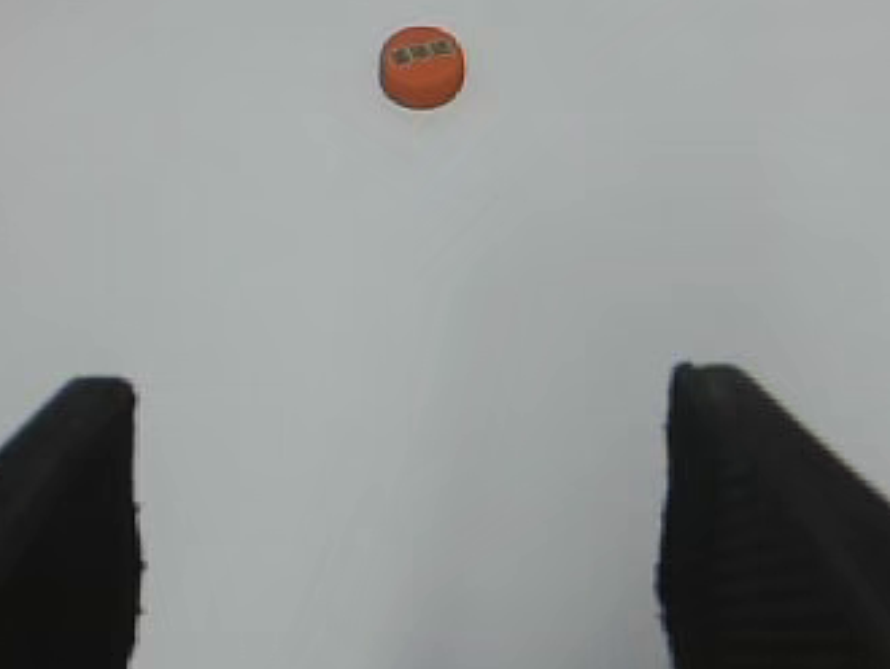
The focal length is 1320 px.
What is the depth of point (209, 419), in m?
0.376
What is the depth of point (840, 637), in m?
0.079
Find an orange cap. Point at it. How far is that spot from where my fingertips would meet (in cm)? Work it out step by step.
Where the fingertips would meet: at (405, 473), depth ~ 12.1 cm
Orange cap: at (422, 68), depth ~ 44.0 cm
Forward = object depth - fingertip depth = 44.0 - 12.1 = 31.9 cm
Right of the fingertips ~ 0.2 cm
Down from the fingertips ~ -6.8 cm
Distance = sqrt(forward**2 + right**2 + down**2) = sqrt(31.9**2 + 0.2**2 + (-6.8)**2) = 32.6 cm
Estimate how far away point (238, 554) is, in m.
0.353
